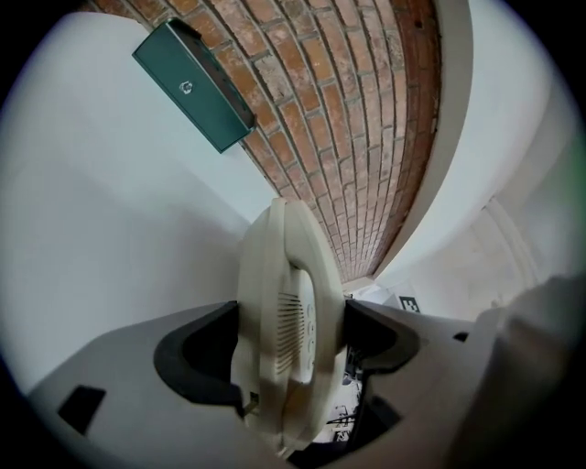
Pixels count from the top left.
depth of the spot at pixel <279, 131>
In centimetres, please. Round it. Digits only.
32
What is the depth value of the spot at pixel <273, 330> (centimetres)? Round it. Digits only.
6
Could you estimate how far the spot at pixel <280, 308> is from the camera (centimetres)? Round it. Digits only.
7
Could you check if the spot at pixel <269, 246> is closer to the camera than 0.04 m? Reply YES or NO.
NO
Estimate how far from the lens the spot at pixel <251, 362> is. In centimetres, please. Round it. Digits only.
6
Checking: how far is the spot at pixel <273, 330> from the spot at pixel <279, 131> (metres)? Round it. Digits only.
0.42
